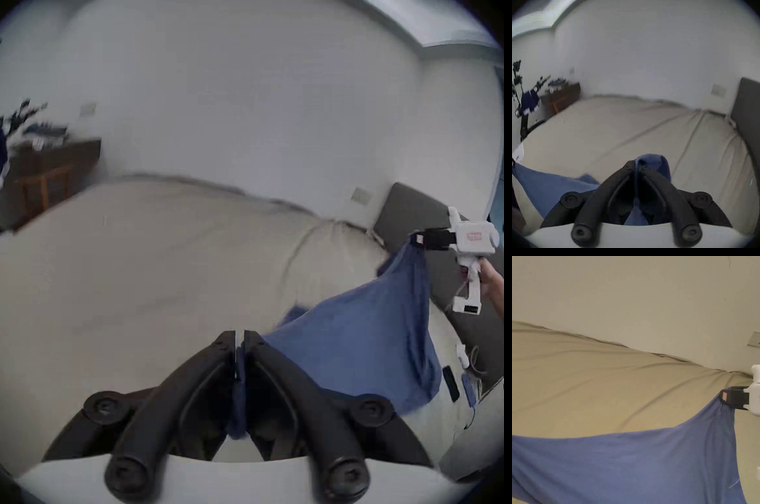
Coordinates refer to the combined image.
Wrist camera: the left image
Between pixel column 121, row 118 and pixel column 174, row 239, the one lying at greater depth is pixel column 121, row 118.
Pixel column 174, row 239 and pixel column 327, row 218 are 117.9 cm apart.
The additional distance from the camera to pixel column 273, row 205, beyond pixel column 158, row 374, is 93.8 cm.
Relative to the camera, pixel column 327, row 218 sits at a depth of 136.2 cm.
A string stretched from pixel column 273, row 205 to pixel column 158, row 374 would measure 109.9 cm.
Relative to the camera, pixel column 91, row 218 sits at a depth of 50.9 cm.
